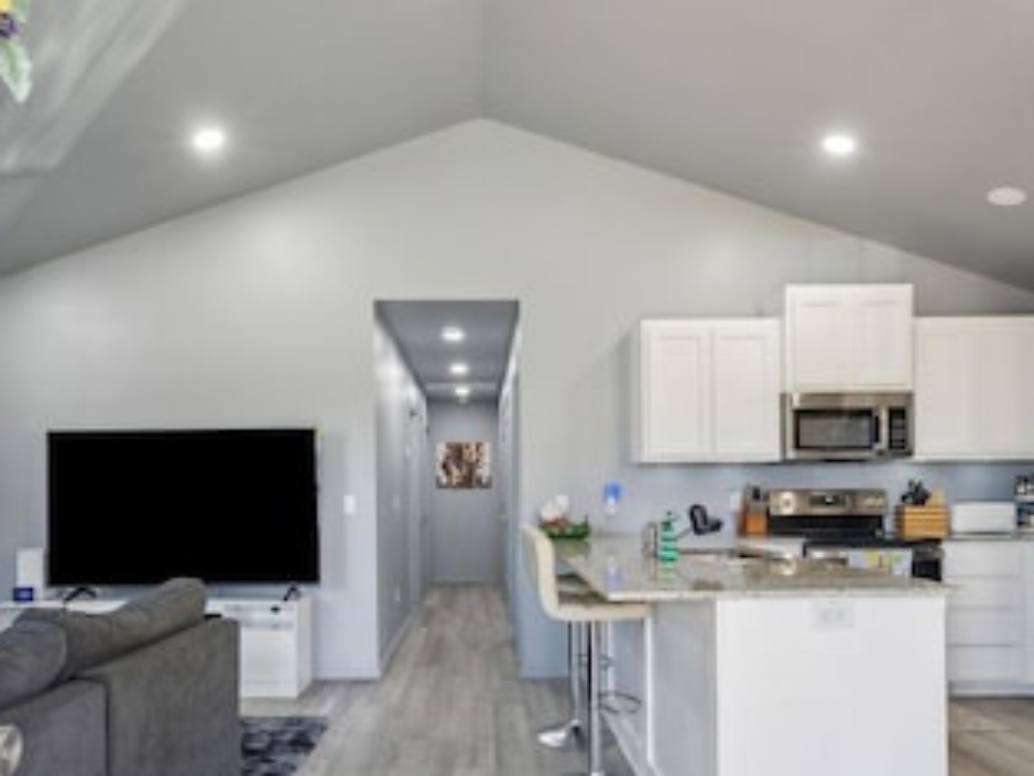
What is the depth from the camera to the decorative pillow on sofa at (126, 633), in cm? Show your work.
Opposite edges: (67, 645), (207, 602)
True size across the view ≈ 39.9 cm
Apparent size = √((207 - 67)² + (645 - 602)²) = 146 px
Focal length ≈ 820 px
Distance from the camera = focal length · true size / apparent size = 820 · 39.9 / 146 = 224.1 cm
